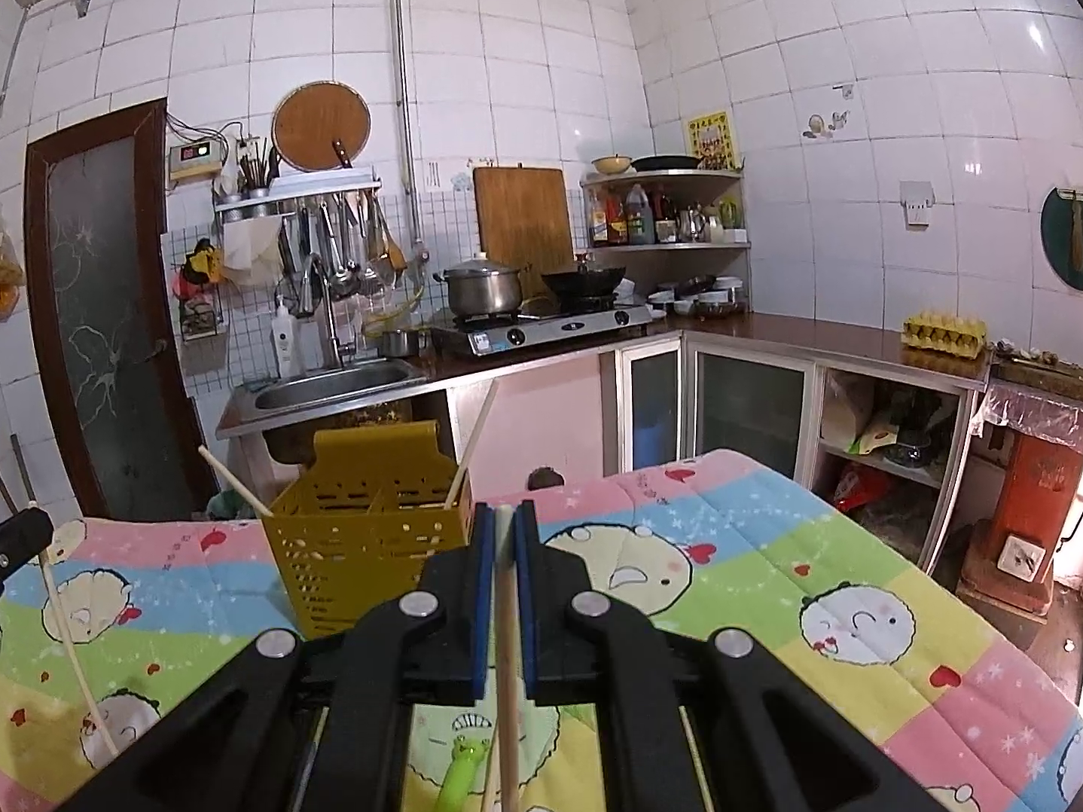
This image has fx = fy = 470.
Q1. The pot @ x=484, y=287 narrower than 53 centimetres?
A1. Yep.

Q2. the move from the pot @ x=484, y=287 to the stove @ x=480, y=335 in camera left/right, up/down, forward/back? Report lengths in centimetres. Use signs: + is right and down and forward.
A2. -0.7, +16.3, -8.8

